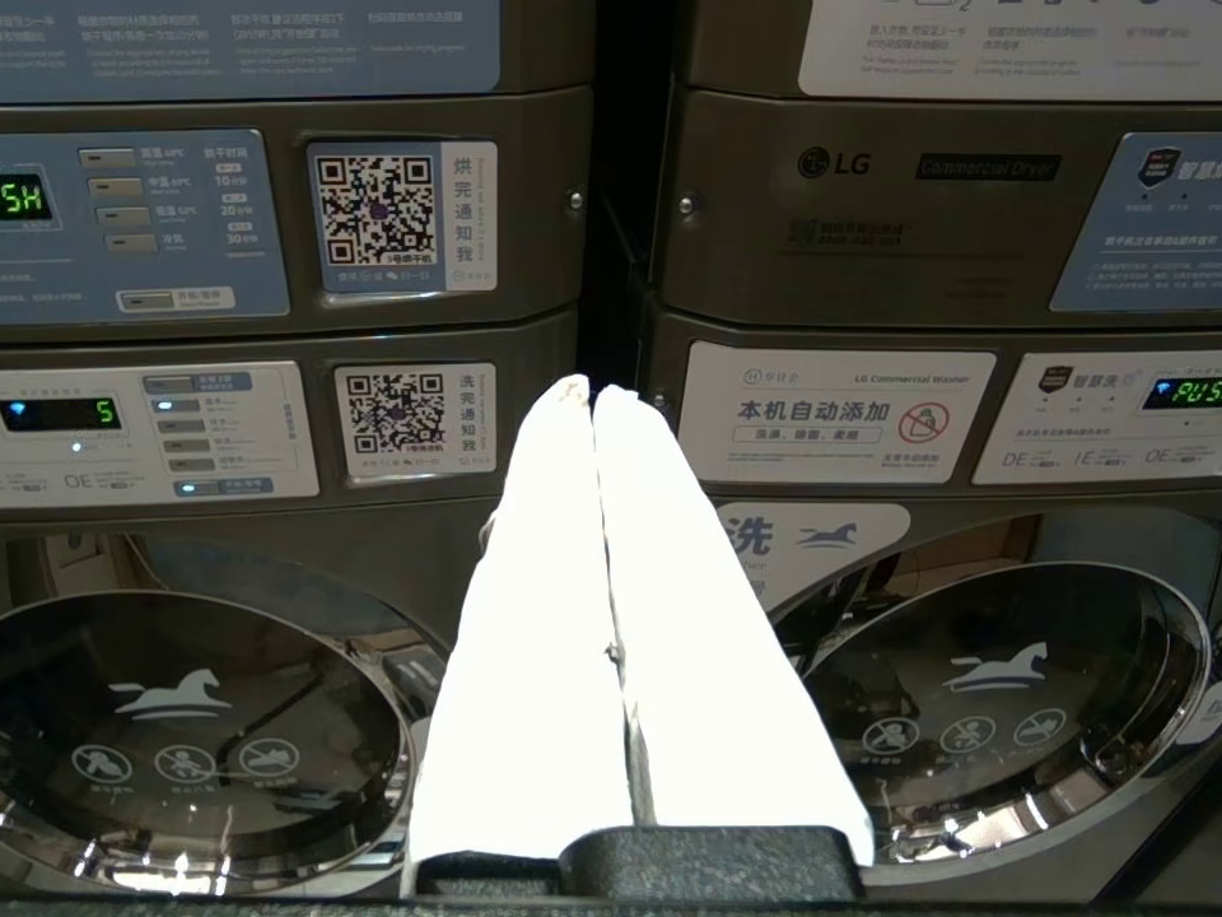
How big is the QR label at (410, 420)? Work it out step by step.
Real size ≈ 9.9 cm
Edges: (343, 423), (494, 418)
Size in pixels = √((494 - 343)² + (423 - 418)²) = 151 px
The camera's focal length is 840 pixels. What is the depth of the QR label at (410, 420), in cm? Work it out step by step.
Depth = focal length × real size / size in pixels = 840 × 9.9 / 151 = 55.1 cm
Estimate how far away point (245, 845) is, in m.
0.85
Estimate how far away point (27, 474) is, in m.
0.54
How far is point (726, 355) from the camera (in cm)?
53.5
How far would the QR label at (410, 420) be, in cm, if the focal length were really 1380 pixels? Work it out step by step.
Depth = focal length × real size / size in pixels = 1380 × 9.9 / 151 = 90.5 cm
